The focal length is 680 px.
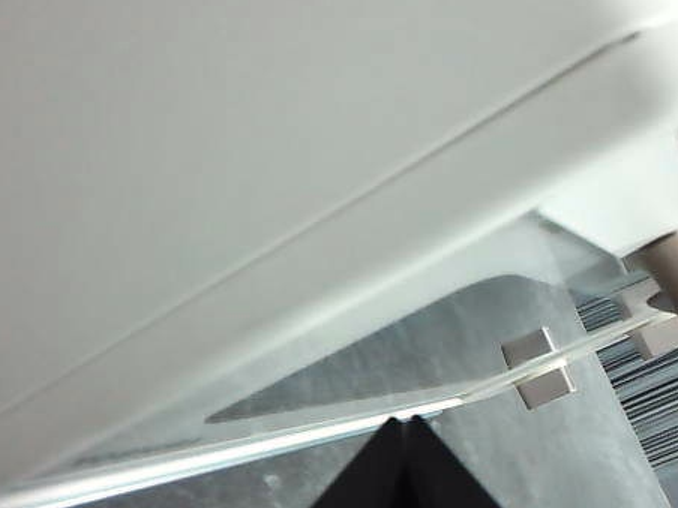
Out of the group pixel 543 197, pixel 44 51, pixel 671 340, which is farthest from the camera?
pixel 671 340

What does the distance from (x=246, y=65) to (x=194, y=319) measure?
43 millimetres

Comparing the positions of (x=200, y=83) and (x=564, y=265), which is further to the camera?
(x=564, y=265)

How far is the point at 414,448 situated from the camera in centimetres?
10.3

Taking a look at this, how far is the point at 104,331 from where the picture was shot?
127 mm

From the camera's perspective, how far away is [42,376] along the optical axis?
0.135 m

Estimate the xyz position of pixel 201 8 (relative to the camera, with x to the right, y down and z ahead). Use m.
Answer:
(-0.024, -0.043, 0.123)

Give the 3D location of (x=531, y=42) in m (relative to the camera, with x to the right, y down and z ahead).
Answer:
(0.026, -0.028, 0.090)

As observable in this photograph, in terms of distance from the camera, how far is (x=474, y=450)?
475 mm

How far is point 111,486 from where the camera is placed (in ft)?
0.671

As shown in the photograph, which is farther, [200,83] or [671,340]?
[671,340]

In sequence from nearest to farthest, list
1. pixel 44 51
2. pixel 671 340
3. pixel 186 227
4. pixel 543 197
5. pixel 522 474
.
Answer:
pixel 543 197
pixel 186 227
pixel 44 51
pixel 671 340
pixel 522 474

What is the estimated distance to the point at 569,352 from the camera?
1.262 feet

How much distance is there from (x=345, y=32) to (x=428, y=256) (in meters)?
0.037

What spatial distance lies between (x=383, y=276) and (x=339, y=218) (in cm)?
1.1

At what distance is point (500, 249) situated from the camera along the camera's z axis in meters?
0.113

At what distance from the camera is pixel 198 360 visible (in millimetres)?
116

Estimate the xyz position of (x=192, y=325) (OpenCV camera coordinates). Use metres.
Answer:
(-0.024, 0.012, 0.117)

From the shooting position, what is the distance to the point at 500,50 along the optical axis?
92 millimetres

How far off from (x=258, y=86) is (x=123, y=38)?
0.035 m

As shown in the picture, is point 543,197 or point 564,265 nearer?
point 543,197

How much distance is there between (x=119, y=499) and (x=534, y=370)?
0.823ft

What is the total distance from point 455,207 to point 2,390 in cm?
10.0
